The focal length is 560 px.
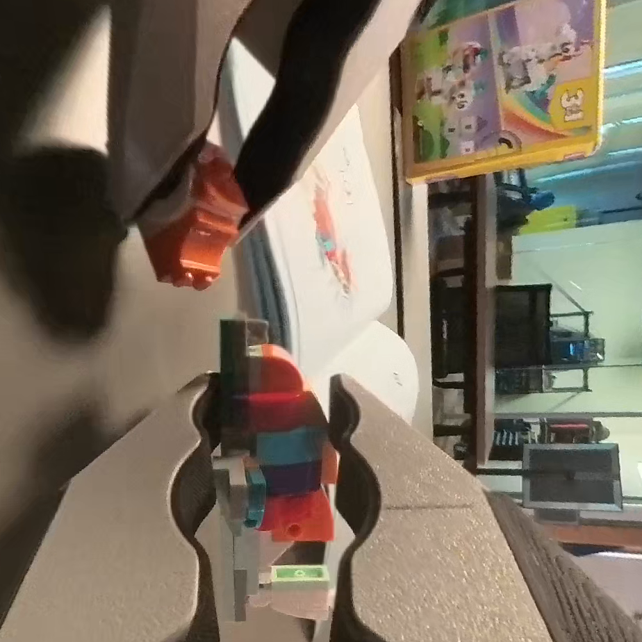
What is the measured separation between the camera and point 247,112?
20.7 cm

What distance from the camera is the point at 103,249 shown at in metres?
0.134

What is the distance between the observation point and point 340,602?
0.070 meters

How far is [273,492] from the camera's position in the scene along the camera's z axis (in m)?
0.126

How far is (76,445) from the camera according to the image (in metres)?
0.117

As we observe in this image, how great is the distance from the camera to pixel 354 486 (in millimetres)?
100

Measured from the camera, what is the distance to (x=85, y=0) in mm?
139

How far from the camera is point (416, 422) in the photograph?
0.515m
